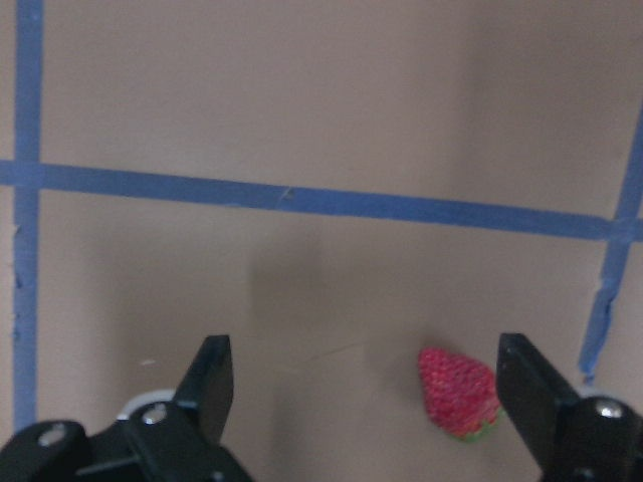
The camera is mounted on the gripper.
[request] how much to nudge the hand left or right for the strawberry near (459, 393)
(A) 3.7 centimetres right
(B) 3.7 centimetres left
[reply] A
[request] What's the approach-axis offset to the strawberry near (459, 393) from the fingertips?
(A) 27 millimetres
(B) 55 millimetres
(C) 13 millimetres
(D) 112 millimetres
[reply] C
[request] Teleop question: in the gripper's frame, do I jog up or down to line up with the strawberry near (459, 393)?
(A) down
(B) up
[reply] A
